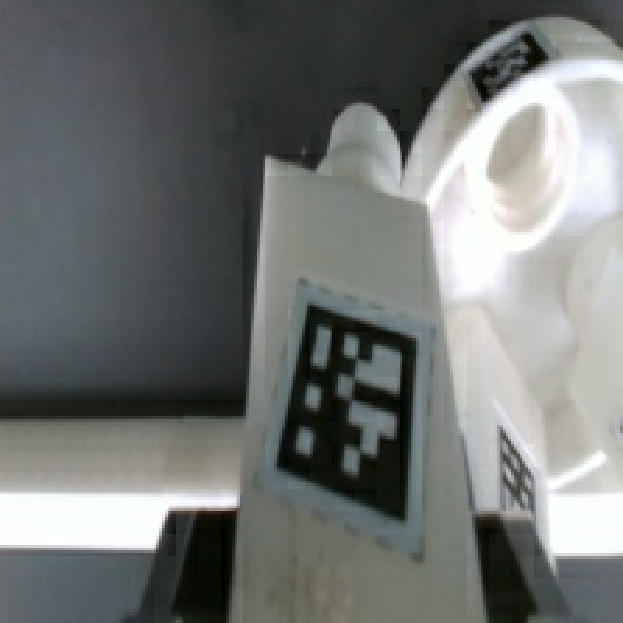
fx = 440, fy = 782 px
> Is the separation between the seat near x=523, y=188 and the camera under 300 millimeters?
yes
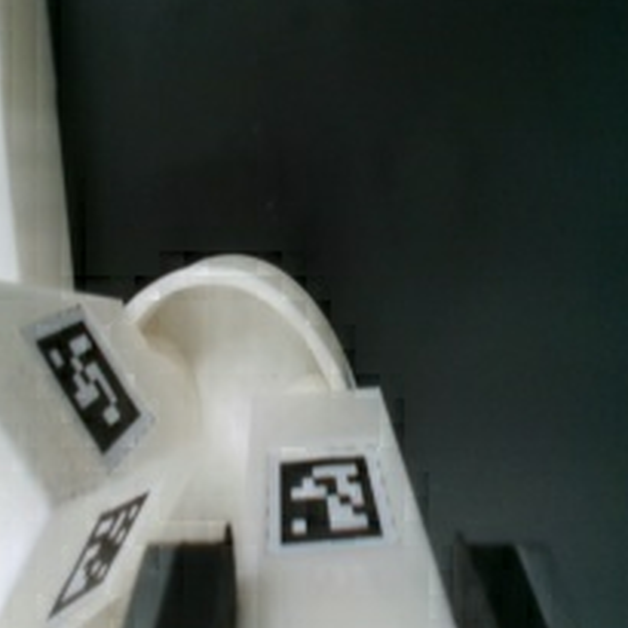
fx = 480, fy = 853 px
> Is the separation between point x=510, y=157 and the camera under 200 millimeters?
yes
